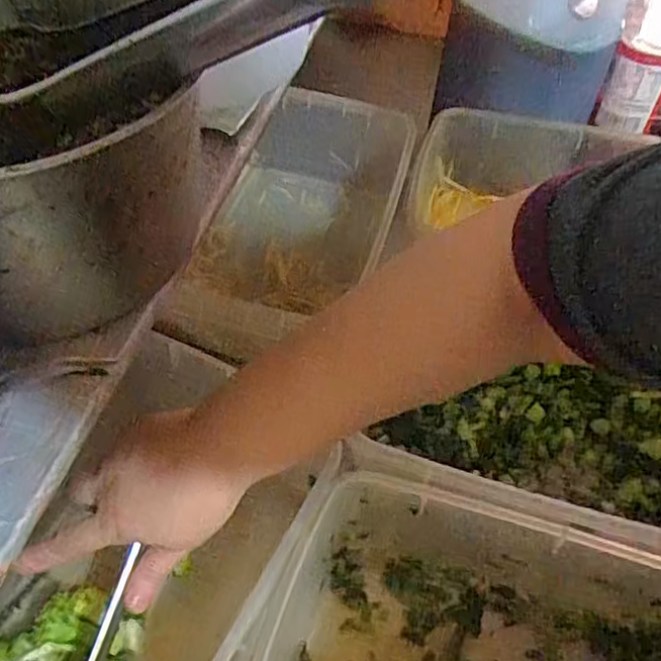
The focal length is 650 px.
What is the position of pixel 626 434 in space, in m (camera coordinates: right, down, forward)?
(0.246, 0.086, 0.544)

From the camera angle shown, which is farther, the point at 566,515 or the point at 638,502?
the point at 638,502

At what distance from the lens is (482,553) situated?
1.482 feet

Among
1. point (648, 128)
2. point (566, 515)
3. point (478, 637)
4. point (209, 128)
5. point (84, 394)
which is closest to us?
point (84, 394)

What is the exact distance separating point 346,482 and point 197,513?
97 millimetres

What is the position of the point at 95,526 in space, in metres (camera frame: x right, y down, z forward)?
(-0.145, 0.121, 0.404)

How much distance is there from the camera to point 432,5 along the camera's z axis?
1048 millimetres

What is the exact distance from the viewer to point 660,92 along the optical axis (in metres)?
0.701

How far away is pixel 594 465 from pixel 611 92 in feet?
1.396

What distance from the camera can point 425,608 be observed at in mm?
481

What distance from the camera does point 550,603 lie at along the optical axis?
471mm

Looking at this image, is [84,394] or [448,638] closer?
[84,394]

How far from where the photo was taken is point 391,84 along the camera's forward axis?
108.3cm

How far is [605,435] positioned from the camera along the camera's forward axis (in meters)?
0.547

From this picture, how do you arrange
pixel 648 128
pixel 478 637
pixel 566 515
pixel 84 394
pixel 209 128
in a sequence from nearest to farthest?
pixel 84 394
pixel 209 128
pixel 566 515
pixel 478 637
pixel 648 128

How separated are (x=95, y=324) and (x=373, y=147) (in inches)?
21.85

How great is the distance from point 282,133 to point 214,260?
193mm

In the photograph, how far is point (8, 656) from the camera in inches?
17.10

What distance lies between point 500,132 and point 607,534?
47.6cm

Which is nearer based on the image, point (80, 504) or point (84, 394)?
point (84, 394)

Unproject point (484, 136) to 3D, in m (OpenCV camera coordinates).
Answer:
(0.177, -0.222, 0.748)

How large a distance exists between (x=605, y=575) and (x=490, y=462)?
0.377ft

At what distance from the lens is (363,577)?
1.616 feet
